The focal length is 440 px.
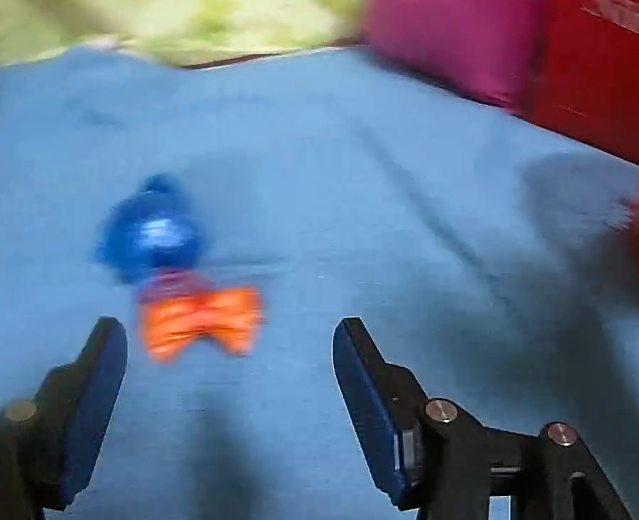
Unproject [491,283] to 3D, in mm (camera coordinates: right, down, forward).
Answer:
(129, 19, 307)

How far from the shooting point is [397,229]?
1.161 ft

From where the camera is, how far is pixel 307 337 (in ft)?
0.91

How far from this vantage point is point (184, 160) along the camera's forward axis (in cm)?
44.5

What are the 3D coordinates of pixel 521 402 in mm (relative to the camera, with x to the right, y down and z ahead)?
(126, 87, 235)

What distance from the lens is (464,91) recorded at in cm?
55.3

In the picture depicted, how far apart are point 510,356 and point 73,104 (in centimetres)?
62.4

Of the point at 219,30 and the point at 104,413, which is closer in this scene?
the point at 104,413

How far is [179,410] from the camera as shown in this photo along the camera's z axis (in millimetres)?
236

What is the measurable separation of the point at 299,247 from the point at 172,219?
0.334 ft

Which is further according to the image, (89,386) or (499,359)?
(499,359)

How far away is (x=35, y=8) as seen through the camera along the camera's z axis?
0.73 m

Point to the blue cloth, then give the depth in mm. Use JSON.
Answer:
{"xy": [370, 190], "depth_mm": 396}

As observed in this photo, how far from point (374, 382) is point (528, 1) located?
0.55 metres

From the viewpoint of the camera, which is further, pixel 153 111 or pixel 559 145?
pixel 153 111

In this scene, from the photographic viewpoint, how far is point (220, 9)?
77.5 centimetres

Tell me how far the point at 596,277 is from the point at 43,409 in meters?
0.37

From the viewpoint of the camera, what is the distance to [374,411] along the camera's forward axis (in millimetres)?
90
